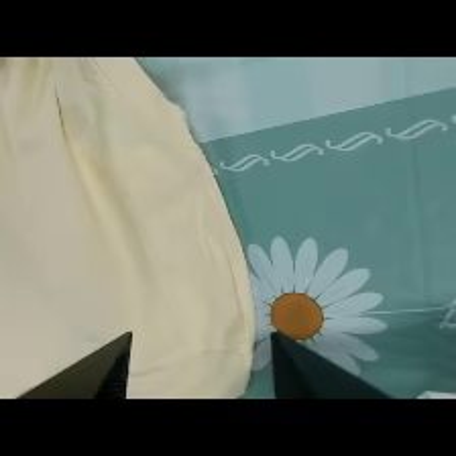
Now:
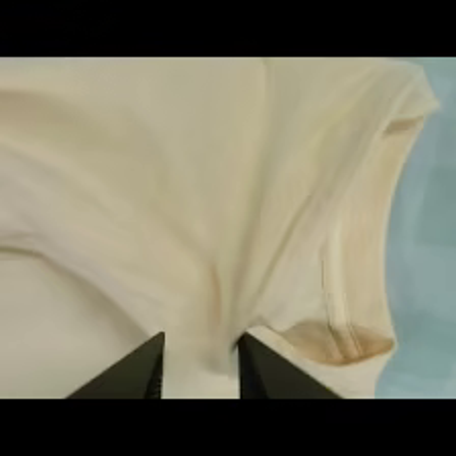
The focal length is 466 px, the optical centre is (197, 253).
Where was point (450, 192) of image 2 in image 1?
out of view
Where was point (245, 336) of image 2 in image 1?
on the gripper
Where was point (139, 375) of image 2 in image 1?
on the gripper
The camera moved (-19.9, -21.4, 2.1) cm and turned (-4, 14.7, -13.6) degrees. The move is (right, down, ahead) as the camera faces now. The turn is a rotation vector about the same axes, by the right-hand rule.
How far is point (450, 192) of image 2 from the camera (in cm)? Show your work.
Match in image 1: out of view, so can't triangulate
Estimated depth ≈ 23.9 cm
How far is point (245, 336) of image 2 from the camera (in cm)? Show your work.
Match in image 1: it moves with the camera, so can't triangulate
Estimated depth ≈ 18.9 cm
